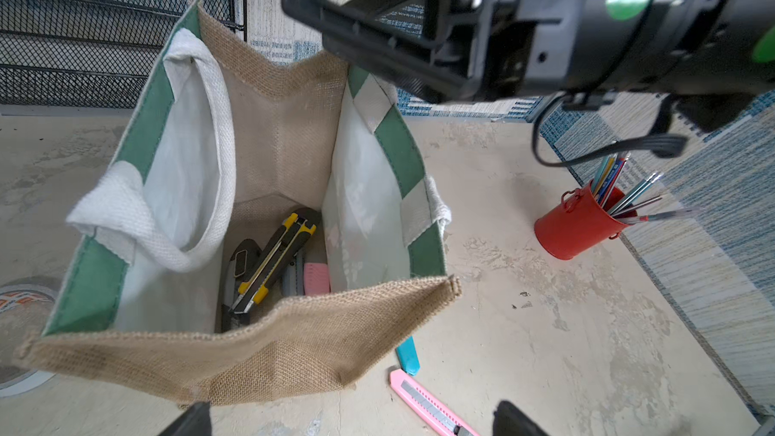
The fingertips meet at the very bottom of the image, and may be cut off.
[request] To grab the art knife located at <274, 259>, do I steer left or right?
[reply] Left.
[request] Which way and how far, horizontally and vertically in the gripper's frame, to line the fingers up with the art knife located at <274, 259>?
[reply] Left 3.9 inches, down 3.3 inches.
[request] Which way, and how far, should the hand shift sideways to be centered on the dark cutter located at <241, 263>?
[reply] Left 5.5 inches.
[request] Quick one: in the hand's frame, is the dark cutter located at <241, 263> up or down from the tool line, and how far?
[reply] Down 3.4 inches.
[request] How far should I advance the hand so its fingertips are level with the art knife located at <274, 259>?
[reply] Approximately 10.0 inches.
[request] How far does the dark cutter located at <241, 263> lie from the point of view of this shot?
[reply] Approximately 14.1 inches.
